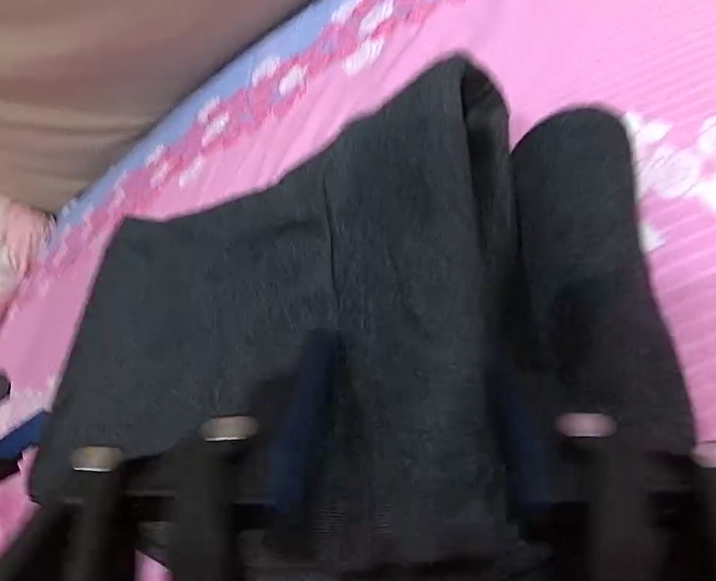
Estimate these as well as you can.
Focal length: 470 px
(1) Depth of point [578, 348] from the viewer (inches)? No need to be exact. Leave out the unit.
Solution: 5
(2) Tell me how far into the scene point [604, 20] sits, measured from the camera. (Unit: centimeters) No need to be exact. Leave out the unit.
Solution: 18
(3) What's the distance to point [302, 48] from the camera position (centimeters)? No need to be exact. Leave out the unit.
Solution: 40
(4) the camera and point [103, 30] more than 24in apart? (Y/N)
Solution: N
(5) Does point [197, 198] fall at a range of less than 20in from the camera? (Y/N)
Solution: Y
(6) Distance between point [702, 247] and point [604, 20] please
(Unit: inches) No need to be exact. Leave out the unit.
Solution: 6
